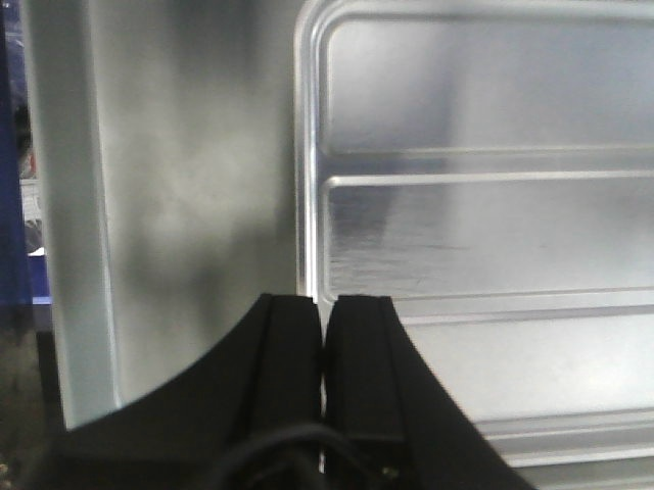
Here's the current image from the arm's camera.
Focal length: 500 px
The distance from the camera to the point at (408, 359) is 90 millimeters.
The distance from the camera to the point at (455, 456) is 65 millimeters.
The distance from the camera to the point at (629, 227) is 159 millimeters.
